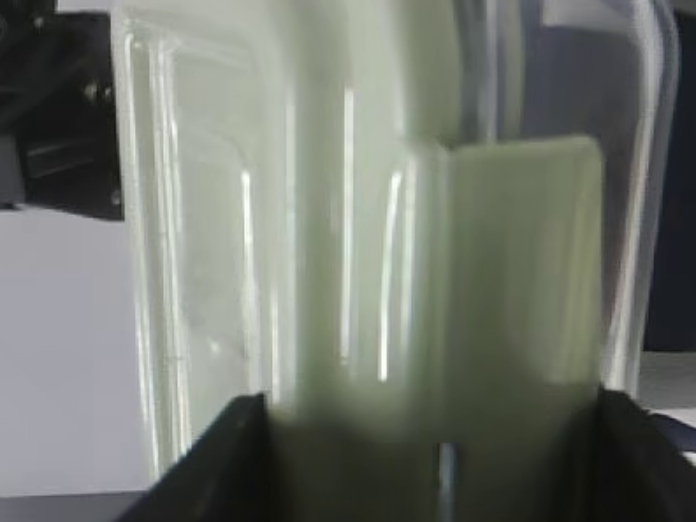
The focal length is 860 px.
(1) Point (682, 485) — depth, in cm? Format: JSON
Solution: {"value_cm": 8.7}
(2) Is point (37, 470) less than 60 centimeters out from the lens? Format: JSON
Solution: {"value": false}
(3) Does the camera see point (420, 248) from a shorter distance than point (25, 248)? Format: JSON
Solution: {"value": true}
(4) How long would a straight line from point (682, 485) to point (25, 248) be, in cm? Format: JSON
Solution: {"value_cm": 81.6}
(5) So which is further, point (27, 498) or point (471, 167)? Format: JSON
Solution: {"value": "point (27, 498)"}
